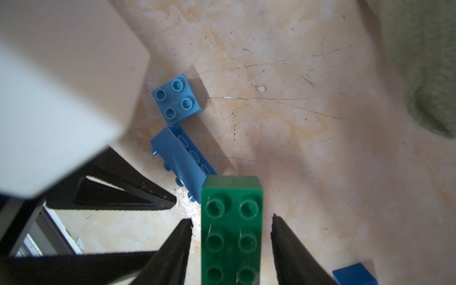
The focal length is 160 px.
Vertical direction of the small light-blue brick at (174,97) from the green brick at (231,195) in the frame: up
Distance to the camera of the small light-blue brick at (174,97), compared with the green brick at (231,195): farther.
